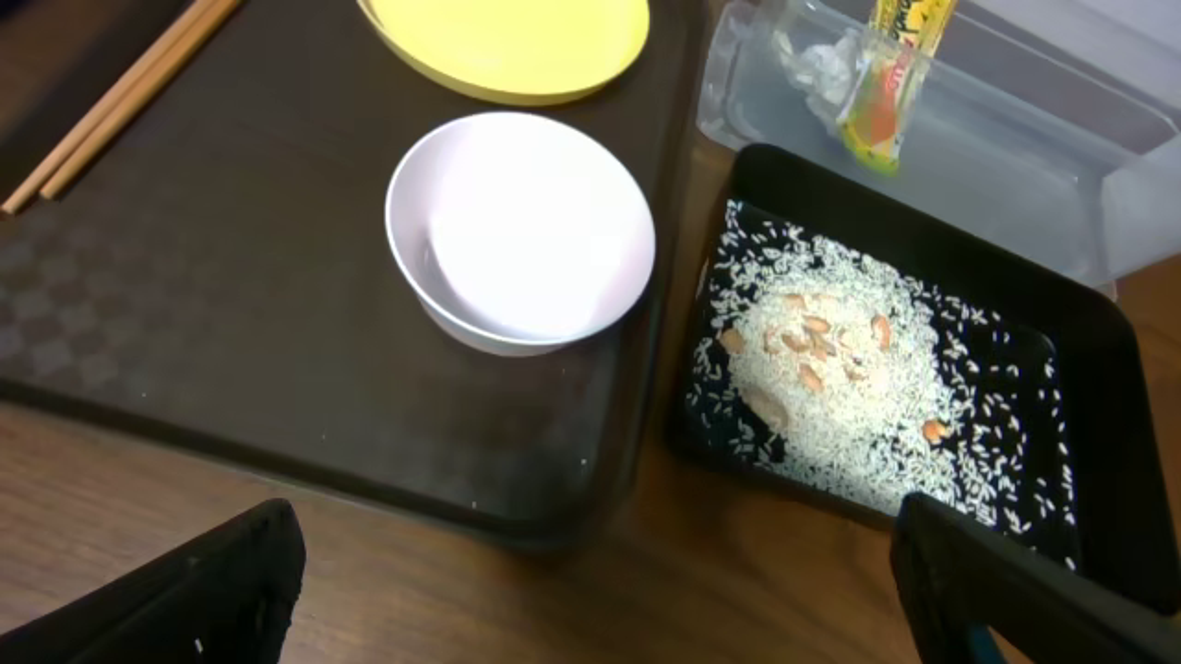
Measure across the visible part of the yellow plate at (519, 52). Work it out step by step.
Real span ≈ 14.6 cm
Edges: (395, 52), (639, 52)
Span in pixels = 639 - 395 = 244 px
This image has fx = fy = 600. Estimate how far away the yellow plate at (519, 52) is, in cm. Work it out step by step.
Distance = focal length · real span / span in pixels = 600 · 14.6 / 244 = 35.9 cm
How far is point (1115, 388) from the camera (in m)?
0.346
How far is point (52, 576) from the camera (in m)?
0.211
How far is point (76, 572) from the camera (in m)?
0.213
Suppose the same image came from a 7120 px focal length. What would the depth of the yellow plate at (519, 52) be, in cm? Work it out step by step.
Distance = focal length · real span / span in pixels = 7120 · 14.6 / 244 = 426.0 cm
